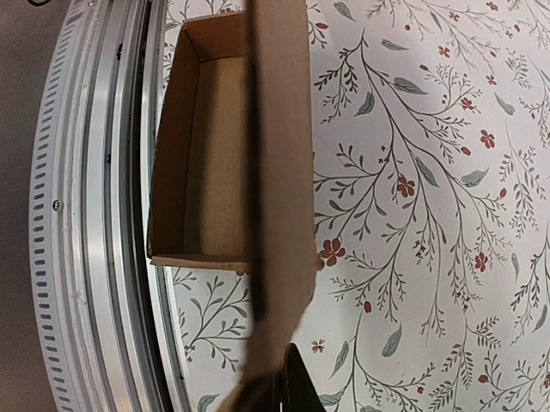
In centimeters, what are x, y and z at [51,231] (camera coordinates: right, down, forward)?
(-21.7, 2.6, 22.4)

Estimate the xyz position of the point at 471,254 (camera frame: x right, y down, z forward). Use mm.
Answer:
(151, 39, 191)

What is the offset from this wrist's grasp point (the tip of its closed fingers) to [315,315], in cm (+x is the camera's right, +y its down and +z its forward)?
(2.7, 2.6, 10.3)

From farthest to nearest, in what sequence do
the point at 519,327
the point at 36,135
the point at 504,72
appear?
1. the point at 36,135
2. the point at 504,72
3. the point at 519,327

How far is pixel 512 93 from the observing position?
8.19 inches

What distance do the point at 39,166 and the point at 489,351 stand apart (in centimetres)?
45.9

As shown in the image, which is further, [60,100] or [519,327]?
[60,100]

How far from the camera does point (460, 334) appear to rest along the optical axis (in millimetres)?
181

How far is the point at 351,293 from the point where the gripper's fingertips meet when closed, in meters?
0.12

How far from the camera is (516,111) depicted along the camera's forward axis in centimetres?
20.5

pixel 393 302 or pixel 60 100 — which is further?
pixel 60 100

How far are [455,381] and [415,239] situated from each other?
0.414 feet

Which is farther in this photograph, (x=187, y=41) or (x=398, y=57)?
(x=398, y=57)

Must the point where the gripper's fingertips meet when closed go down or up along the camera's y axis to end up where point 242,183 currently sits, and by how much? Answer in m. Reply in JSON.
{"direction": "up", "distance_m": 0.068}

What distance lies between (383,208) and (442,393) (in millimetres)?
161

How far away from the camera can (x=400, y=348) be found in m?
0.18

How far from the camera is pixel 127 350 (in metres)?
0.20

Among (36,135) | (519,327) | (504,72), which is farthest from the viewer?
(36,135)

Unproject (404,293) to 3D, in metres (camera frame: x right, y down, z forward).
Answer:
(0.093, 0.065, 0.192)

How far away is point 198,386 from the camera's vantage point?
0.632 ft

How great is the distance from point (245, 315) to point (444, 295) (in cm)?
15.0

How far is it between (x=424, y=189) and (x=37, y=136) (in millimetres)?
386

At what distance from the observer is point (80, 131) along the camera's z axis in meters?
0.24

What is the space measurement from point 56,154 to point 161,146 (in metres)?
0.16

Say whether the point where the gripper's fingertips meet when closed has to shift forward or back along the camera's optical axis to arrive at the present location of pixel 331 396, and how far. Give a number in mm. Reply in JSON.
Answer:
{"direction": "back", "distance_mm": 33}

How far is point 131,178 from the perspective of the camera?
0.23 m

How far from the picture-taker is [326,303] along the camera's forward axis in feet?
0.65
